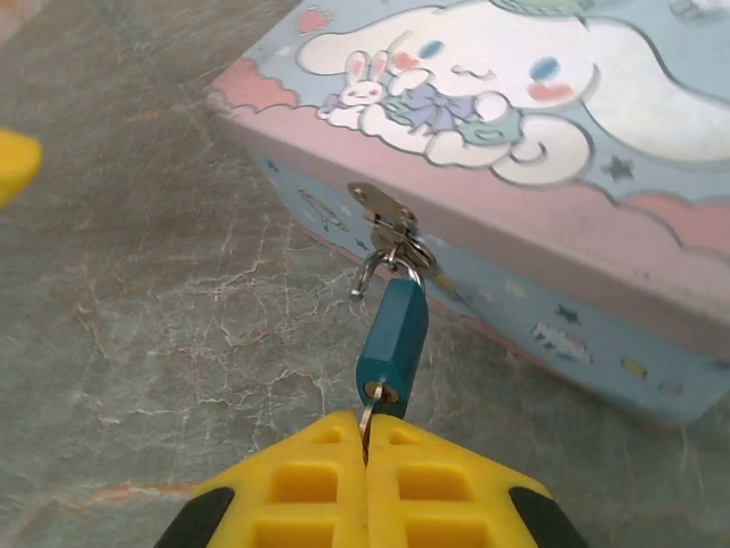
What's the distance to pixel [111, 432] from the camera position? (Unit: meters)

Depth: 0.182 meters.

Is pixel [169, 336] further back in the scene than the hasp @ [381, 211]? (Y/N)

Y.

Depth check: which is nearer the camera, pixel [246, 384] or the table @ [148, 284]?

Pixel [246, 384], by the look of it.

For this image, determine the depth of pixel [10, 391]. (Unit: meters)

The depth is 0.214 meters.

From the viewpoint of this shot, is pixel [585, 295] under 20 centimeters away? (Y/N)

Y.

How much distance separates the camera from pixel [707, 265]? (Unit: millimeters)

About 76 millimeters from the camera.

